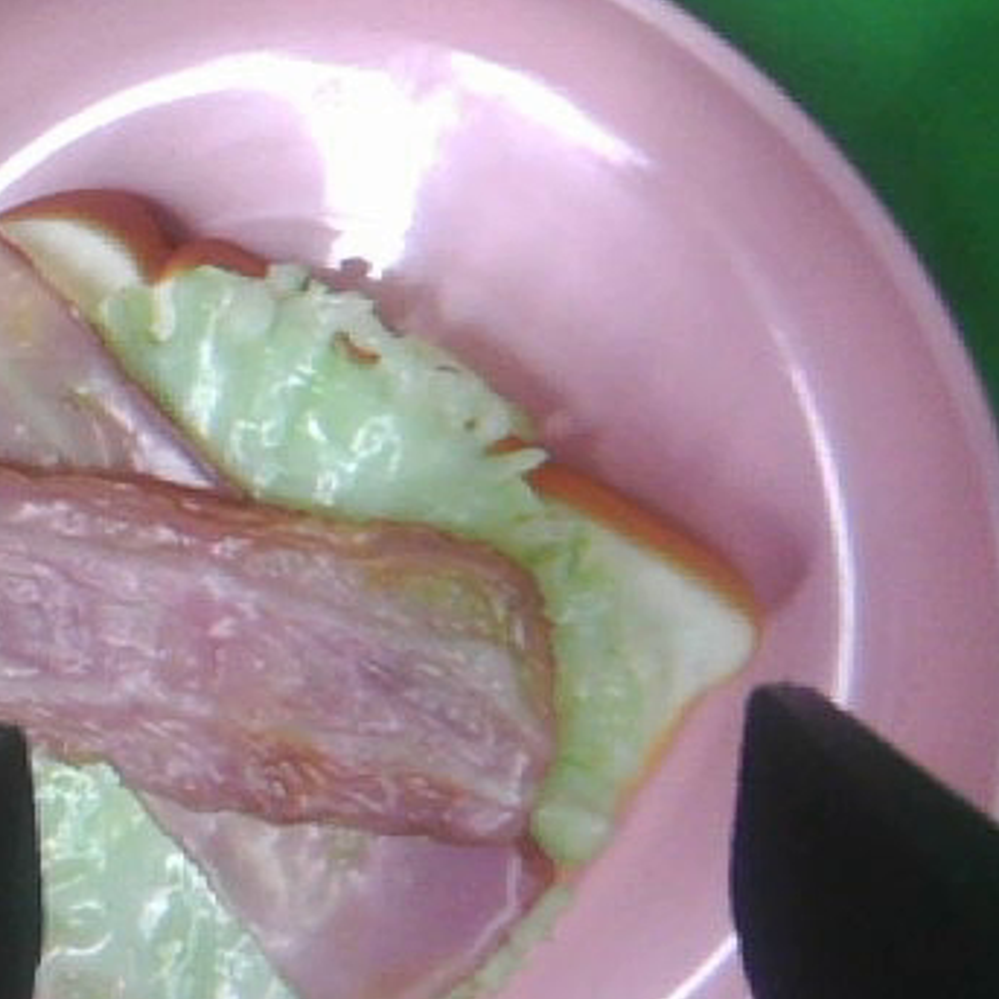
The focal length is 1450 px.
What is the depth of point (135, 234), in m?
0.210
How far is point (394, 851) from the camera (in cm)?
19.9
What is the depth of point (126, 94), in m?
0.219
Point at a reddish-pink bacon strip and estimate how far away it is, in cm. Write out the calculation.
Location: (272, 662)
Endpoints: (113, 764), (169, 484)
Apparent span = sqrt((169 - 113)^2 + (764 - 484)^2) = 286 px
Physical span ≈ 4.2 cm
Depth = focal length * physical span / apparent span = 1450 * 4.2 / 286 = 21.3 cm
